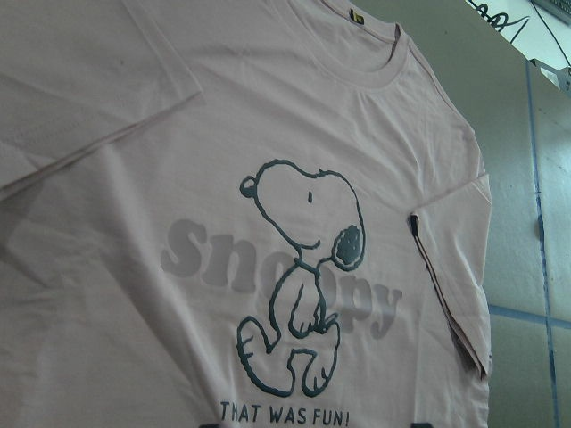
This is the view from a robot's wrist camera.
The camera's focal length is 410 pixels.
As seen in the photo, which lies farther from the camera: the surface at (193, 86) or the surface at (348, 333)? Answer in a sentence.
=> Measured from the camera, the farther of the surface at (193, 86) and the surface at (348, 333) is the surface at (348, 333).
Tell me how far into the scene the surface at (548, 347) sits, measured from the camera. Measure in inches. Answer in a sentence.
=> From the look of it, the surface at (548, 347) is 20.0 inches from the camera.
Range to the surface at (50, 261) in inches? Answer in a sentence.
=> Looking through the camera, the surface at (50, 261) is about 8.1 inches away.
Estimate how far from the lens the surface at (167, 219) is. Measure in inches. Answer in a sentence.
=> Looking through the camera, the surface at (167, 219) is about 9.7 inches away.
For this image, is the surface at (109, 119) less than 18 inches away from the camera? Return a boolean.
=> true
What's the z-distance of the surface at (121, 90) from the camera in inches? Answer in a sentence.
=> The distance between the camera and the surface at (121, 90) comes out to 9.6 inches.
